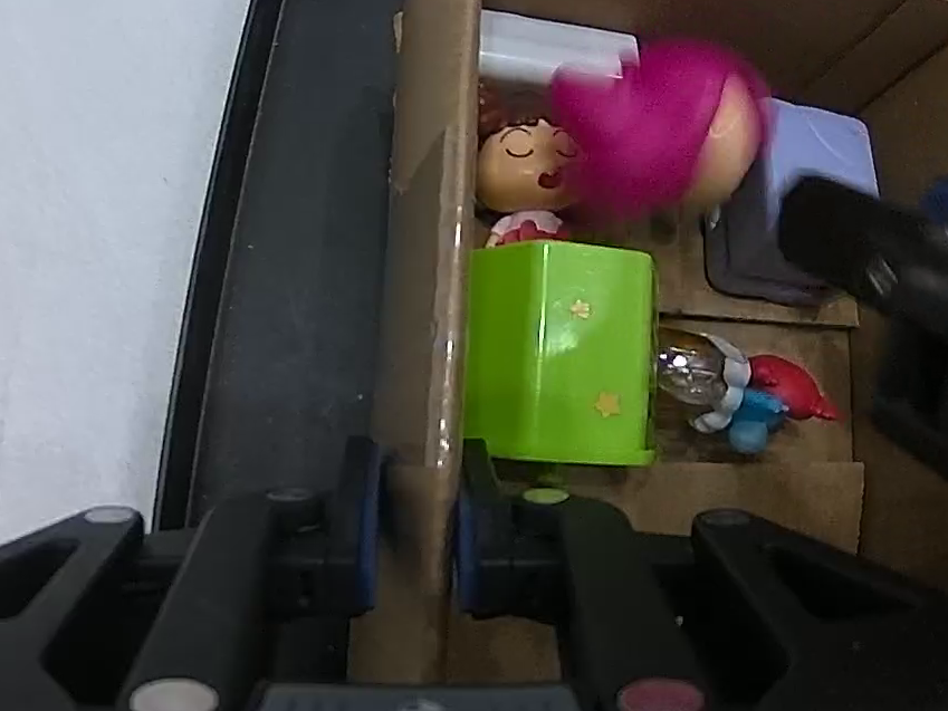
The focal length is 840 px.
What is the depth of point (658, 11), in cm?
20.7
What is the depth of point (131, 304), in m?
0.216
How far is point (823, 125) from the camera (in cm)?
20.4
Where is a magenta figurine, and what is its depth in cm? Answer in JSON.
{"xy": [664, 133], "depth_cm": 18.6}
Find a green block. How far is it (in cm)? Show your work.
Location: (559, 335)
Opposite edges: (559, 241), (559, 462)
Span in the image = 462 - 241 = 221 px
True span ≈ 4.7 cm
Depth = focal length × true span / span in the image = 840 × 4.7 / 221 = 17.9 cm
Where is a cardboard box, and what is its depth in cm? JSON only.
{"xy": [888, 32], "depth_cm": 19.6}
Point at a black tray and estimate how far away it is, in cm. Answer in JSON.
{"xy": [287, 275], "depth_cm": 22.4}
